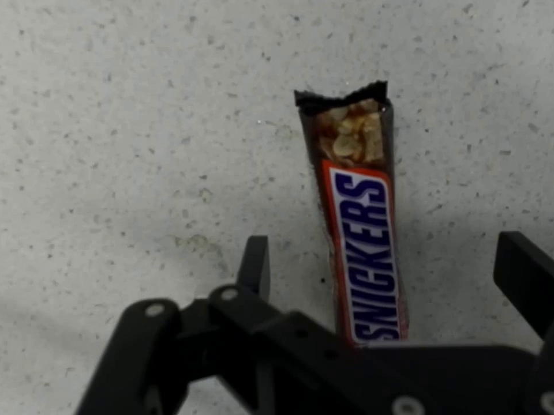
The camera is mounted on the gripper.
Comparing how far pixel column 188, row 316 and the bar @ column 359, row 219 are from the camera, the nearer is pixel column 188, row 316.
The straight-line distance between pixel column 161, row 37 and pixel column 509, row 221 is 16 cm.
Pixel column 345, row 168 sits 16 cm from the camera.
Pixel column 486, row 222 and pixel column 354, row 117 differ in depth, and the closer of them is pixel column 354, row 117.
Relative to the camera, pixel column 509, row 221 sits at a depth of 18 cm.
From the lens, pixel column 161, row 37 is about 17 cm away.
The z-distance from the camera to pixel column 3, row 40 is 17 cm.
